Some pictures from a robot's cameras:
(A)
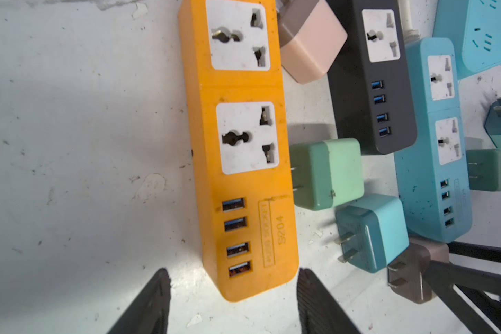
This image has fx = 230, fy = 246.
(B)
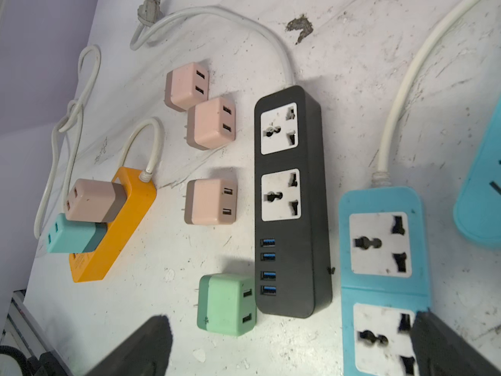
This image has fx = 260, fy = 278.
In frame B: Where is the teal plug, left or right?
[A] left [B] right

[A]

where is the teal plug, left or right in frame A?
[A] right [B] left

[A]

